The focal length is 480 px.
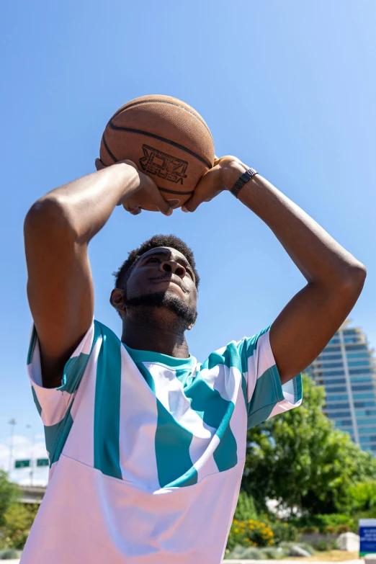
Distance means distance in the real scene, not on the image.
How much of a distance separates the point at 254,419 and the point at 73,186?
4.65 feet

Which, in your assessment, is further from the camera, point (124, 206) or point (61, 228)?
point (124, 206)

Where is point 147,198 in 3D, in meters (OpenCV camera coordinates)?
(-0.20, -0.42, 2.40)

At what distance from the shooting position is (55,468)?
1.81 metres

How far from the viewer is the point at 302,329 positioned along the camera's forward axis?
227cm

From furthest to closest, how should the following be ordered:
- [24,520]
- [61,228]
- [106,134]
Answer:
[24,520]
[106,134]
[61,228]

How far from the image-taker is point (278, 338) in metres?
2.32

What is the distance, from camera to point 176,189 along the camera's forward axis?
8.34 feet

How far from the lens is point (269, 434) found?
2608 centimetres

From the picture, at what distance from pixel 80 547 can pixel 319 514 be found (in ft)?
103

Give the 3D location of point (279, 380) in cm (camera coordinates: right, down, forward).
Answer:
(43, 47, 228)

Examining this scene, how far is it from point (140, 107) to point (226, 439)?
5.91 ft

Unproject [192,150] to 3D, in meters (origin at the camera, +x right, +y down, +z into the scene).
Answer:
(0.03, -0.71, 2.60)

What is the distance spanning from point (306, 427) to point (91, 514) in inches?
1037

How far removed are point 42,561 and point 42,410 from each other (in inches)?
20.4

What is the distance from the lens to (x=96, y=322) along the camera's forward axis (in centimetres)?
221

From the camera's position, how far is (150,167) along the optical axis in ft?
8.14

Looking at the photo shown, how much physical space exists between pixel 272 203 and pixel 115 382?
3.89ft

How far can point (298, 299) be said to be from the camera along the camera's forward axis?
2332mm

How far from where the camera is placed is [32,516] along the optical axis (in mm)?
25625

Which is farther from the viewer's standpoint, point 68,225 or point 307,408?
point 307,408

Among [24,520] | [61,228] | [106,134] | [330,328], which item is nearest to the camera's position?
[61,228]

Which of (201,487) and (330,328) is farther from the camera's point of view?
(330,328)
